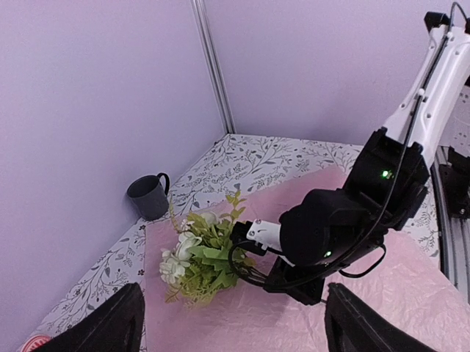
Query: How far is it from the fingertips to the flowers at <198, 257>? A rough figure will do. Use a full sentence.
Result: The separation between the fingertips and the flowers at <198, 257> measures 274 mm.
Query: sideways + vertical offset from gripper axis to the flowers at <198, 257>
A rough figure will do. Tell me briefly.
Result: The gripper should go 51 mm left and 177 mm down.
